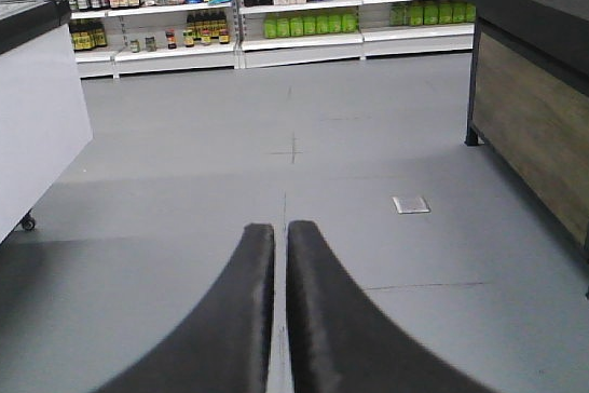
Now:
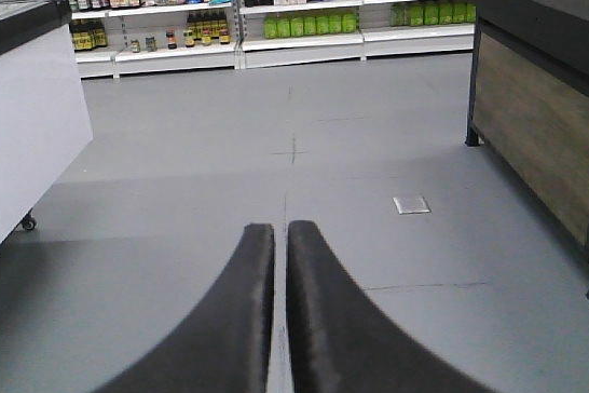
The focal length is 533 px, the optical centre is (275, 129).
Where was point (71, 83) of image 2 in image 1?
[71, 83]
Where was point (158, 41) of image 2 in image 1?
[157, 41]
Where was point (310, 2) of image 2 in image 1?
[309, 2]
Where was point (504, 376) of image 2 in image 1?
[504, 376]
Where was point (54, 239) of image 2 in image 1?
[54, 239]
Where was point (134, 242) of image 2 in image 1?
[133, 242]
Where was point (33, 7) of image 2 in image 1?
[33, 6]
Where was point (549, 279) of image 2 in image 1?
[549, 278]
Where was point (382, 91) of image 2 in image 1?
[382, 91]
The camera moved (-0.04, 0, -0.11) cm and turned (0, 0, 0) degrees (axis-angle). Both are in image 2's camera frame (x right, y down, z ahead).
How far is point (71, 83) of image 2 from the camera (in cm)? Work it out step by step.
Same point in image 1: (71, 83)
Lens distortion: small
Without the rotation = (71, 83) rotated by (0, 0, 0) degrees = (71, 83)
Shift in x = 71 - 71 = 0 px, too small to triangulate
Depth by eye ~ 179.5 cm
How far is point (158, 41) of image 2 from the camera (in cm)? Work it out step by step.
Same point in image 1: (157, 41)
Lens distortion: small
Without the rotation = (157, 41) rotated by (0, 0, 0) degrees = (157, 41)
Shift in x = 157 - 158 = -1 px, too small to triangulate
Depth by eye ~ 417.7 cm
